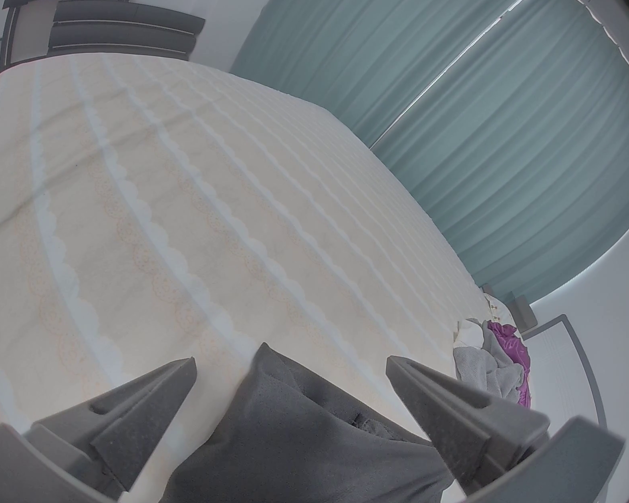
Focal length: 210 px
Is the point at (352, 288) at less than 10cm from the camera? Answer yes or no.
No.

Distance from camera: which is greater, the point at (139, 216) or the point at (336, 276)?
The point at (336, 276).

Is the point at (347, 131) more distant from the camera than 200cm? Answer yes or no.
No.

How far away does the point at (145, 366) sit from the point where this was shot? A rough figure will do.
9cm.

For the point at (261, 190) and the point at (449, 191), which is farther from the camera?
The point at (449, 191).

